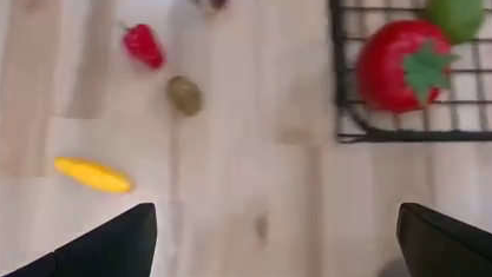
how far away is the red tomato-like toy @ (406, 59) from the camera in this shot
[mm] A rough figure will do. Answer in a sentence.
I'd say 262 mm.
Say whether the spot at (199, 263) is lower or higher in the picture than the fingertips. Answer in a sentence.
In the picture, the spot at (199, 263) appears lower than the fingertips.
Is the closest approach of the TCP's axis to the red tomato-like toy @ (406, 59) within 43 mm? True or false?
False
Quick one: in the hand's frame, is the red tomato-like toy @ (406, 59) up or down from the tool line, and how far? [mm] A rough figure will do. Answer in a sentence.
Go 27 mm up.
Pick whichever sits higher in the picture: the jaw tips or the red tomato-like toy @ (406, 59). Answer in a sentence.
In the picture, the red tomato-like toy @ (406, 59) appears higher than the jaw tips.
